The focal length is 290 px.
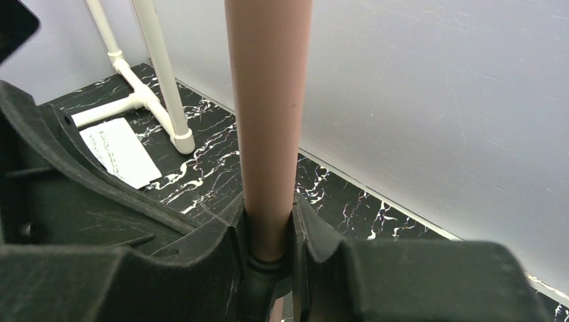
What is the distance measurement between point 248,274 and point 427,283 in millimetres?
97

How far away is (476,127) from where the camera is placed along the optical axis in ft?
1.216

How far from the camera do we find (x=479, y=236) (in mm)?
448

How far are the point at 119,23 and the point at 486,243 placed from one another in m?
0.877

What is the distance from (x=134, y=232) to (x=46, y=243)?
34 mm

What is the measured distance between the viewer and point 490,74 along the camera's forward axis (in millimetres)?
333

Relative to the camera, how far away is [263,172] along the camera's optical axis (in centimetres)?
8.9

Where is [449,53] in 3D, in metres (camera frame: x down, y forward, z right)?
(-0.134, 0.347, 0.199)

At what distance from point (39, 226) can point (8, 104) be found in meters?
0.050

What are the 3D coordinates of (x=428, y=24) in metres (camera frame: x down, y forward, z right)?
(-0.167, 0.345, 0.172)

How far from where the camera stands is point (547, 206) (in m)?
0.367

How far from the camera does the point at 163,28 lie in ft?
2.233

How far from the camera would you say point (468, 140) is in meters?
0.385

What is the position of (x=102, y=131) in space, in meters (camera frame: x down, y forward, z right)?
(-0.067, 0.583, -0.369)

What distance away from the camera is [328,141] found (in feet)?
1.787

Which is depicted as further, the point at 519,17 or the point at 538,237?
the point at 538,237

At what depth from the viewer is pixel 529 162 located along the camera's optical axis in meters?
0.354

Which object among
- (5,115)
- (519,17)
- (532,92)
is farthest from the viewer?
(532,92)

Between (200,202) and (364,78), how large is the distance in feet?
1.066

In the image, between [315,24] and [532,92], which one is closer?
[532,92]

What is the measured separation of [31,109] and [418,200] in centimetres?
49.5

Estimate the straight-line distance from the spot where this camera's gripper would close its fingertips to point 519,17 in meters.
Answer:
0.328

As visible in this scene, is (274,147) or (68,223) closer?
(274,147)

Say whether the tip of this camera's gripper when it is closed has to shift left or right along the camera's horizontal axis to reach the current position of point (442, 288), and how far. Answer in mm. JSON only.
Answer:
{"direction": "right", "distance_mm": 25}

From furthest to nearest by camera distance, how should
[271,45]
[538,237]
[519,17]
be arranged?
[538,237] → [519,17] → [271,45]

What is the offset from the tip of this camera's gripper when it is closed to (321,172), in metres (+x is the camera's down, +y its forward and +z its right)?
(-0.002, 0.389, 0.076)

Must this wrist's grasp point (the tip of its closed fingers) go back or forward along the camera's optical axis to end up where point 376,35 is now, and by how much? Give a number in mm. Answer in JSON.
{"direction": "forward", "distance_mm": 241}
